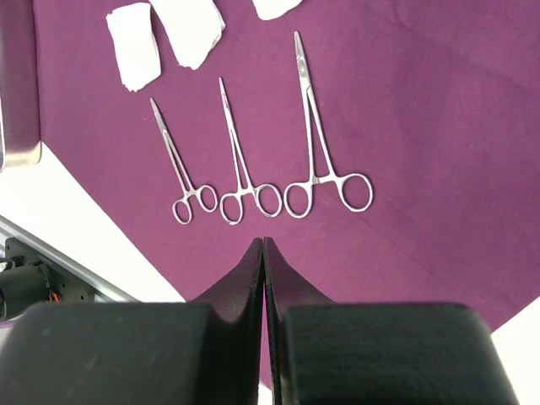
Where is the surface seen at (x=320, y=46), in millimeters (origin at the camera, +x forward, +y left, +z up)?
(235, -39, 112)

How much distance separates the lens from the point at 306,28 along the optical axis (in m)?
0.237

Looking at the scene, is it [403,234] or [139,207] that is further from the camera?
[139,207]

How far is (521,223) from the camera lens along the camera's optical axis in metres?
0.194

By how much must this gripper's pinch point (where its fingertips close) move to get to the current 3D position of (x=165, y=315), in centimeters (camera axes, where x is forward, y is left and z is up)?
(-11.5, 0.9, 0.8)

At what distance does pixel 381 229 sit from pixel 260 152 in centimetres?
11.3

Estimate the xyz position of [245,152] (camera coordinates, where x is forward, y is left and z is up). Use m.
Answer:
(0.279, 0.018, 0.041)

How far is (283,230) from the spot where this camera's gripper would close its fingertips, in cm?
12.4

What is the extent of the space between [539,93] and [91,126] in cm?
40.1

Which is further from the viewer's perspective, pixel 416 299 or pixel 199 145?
pixel 199 145

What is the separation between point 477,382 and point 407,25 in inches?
9.07

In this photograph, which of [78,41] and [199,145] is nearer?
[199,145]

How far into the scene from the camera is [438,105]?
20.5cm

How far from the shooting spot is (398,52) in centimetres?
21.1

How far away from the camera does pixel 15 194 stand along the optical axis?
1.570 ft

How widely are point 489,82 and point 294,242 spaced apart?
170 mm

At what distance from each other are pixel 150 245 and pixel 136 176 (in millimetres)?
75

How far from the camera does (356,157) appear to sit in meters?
0.235

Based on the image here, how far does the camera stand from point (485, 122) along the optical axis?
195 mm

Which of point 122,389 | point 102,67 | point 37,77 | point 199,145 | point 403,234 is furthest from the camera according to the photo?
point 37,77

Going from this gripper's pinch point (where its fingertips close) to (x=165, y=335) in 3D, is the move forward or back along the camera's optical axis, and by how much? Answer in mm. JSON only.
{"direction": "back", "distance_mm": 117}

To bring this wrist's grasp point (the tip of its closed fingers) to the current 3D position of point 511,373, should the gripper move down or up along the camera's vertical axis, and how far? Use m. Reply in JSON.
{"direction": "down", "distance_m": 0.091}

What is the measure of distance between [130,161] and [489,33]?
32.3 centimetres

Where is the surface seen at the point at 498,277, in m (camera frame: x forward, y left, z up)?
(0.204, -0.146, -0.048)

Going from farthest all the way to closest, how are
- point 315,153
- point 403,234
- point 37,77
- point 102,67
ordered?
point 37,77
point 102,67
point 315,153
point 403,234

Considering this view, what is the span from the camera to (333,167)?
24.4 centimetres

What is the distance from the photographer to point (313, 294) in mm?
85
